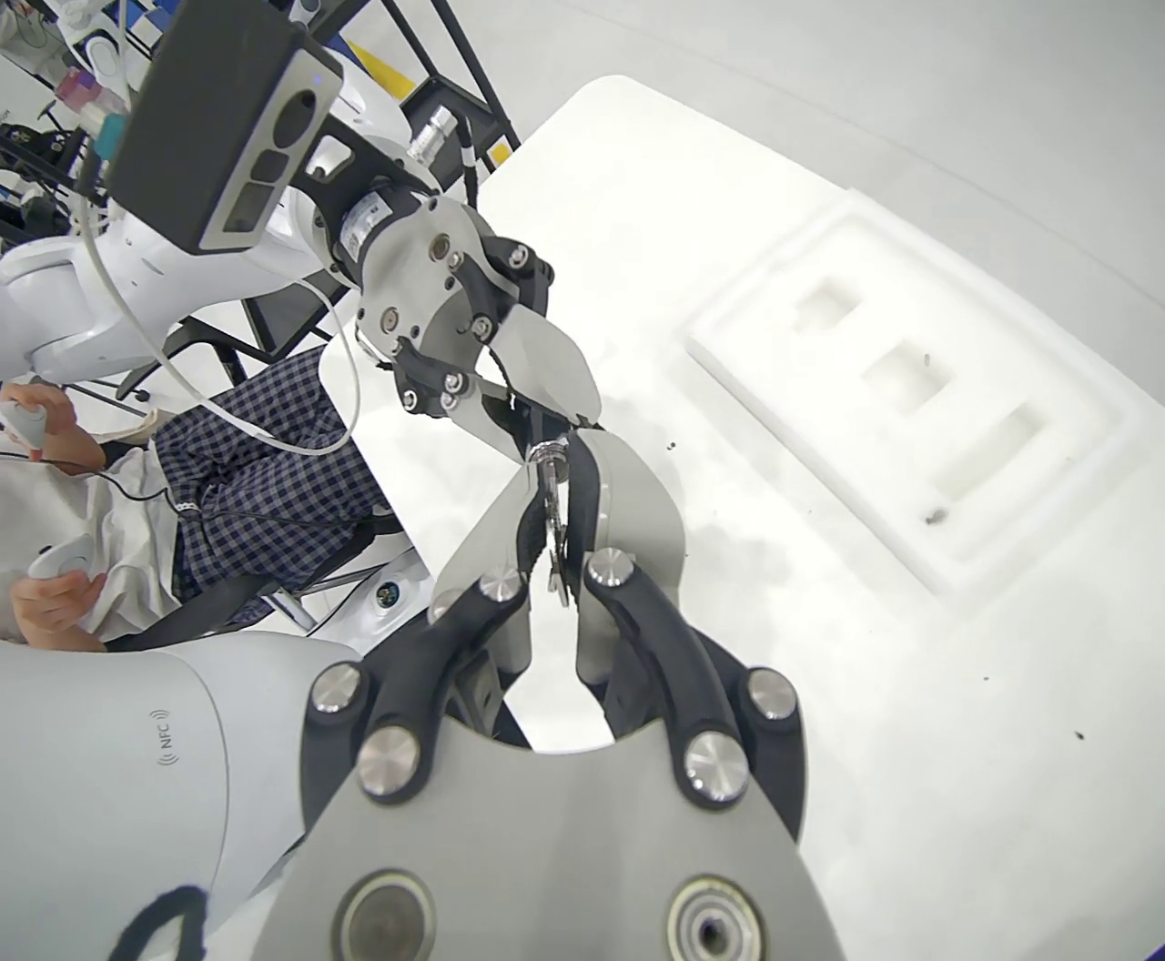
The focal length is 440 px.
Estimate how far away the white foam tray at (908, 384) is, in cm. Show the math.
Real size ≈ 22.2 cm
Edge pixels: (822, 479), (1007, 289)
Size in the image = √((1007 - 822)² + (479 - 289)²) = 265 px
Depth = focal length · real size / size in the image = 440 · 22.2 / 265 = 36.9 cm
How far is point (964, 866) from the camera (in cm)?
27.9
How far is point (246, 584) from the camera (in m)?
0.612
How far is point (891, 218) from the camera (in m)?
0.378
